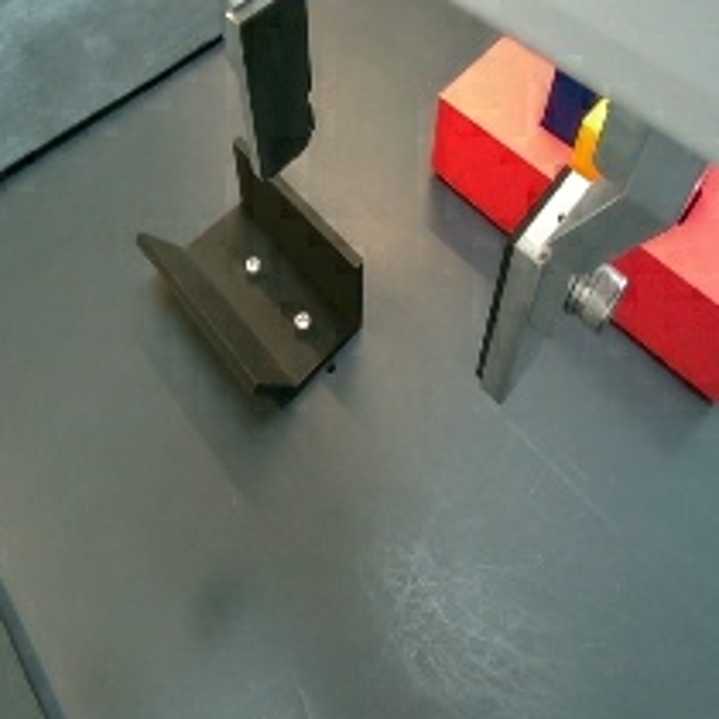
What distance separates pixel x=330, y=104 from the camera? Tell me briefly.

Close to 45.5 centimetres.

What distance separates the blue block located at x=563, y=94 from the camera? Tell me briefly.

Close to 34.2 centimetres.

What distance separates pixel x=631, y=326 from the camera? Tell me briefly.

Close to 34.9 centimetres.

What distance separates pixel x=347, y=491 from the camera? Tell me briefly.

Close to 30.6 centimetres.

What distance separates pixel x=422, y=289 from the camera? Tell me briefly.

Close to 37.0 centimetres.

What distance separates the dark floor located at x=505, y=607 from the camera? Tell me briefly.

Close to 28.0 centimetres.

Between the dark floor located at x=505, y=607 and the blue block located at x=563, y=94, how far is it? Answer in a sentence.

I'd say 24.1 centimetres.

